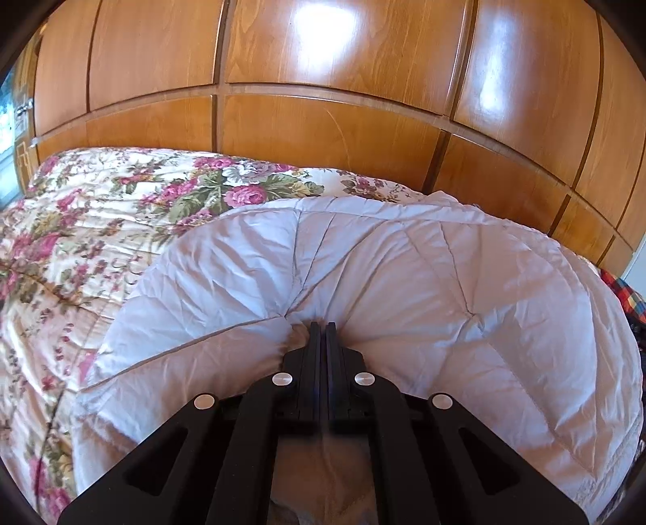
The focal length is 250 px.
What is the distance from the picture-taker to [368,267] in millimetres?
154

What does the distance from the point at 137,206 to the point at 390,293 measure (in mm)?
316

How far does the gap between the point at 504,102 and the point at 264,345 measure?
51.7 cm

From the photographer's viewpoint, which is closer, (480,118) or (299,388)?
(299,388)

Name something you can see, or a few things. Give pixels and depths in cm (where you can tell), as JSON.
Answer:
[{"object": "glossy wooden panelled wall", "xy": [323, 101], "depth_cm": 33.4}, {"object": "floral bedspread", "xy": [81, 242]}, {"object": "white quilted padded cloth", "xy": [404, 283], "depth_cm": 14.5}]

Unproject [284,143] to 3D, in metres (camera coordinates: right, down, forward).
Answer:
(-0.067, -0.215, 0.384)

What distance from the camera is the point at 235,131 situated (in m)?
0.370

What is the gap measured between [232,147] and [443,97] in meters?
0.377

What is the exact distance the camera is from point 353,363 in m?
0.091

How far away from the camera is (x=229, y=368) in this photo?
10.6 cm

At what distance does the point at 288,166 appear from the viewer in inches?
13.94

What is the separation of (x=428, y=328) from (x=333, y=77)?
38.1 centimetres

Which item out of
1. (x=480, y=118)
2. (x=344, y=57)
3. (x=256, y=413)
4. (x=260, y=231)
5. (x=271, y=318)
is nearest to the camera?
(x=256, y=413)

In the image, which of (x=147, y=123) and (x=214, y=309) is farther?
(x=147, y=123)

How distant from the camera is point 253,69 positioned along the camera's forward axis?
0.973 ft

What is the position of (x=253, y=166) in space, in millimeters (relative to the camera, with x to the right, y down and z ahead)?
(-101, -150, 331)

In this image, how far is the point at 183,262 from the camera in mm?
139

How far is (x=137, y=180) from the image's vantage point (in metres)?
0.286
